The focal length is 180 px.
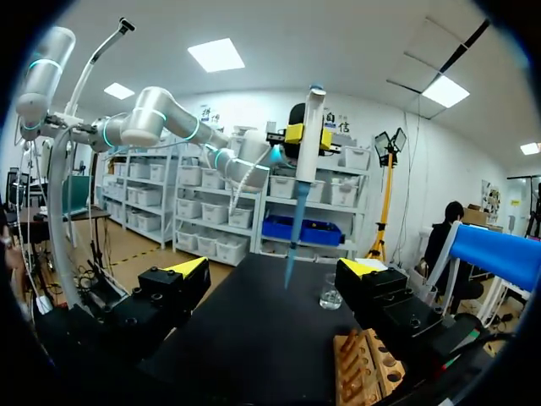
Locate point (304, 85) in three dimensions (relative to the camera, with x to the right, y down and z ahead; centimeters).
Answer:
(45.5, -166.2, 224.3)

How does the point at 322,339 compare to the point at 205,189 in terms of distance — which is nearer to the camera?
the point at 322,339

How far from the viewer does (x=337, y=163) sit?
1843 mm

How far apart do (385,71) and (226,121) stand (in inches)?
94.74

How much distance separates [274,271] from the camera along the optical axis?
1.956ft

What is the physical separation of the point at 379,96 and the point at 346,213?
6.038 ft

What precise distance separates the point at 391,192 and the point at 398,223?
475mm

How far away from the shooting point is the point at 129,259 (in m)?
1.578

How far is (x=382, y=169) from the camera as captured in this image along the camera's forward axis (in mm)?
2141

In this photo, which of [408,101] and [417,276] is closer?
[417,276]

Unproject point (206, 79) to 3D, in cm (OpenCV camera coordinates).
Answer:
(-106.3, -188.1, 221.8)

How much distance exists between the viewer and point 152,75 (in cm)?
188.8

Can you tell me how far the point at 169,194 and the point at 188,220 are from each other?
655mm

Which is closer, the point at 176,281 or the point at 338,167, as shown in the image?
the point at 176,281

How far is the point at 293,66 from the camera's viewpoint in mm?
1827

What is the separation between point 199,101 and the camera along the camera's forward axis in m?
2.668

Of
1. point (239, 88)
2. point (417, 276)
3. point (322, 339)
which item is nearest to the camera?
point (322, 339)

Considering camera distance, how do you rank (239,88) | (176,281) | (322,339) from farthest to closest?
(239,88) → (322,339) → (176,281)

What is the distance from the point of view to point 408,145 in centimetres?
208.0

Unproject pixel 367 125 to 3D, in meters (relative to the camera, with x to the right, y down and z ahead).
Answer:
(1.364, -1.061, 2.202)

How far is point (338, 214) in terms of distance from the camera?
230.4 cm

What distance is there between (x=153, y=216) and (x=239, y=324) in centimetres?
292.3

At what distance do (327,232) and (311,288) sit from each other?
133.9 cm
